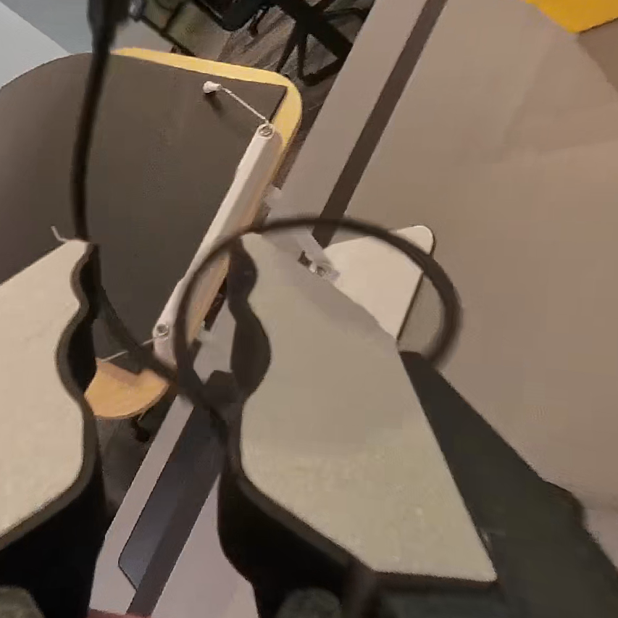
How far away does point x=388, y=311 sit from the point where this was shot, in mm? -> About 543mm.
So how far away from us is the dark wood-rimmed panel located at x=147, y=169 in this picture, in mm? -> About 495mm.
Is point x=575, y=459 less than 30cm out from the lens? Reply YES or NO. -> NO.
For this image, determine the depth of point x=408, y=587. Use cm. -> About 6.6cm.
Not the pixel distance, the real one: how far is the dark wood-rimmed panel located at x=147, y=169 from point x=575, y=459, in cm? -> About 37.2cm.
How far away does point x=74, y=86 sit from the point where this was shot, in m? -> About 0.548m.
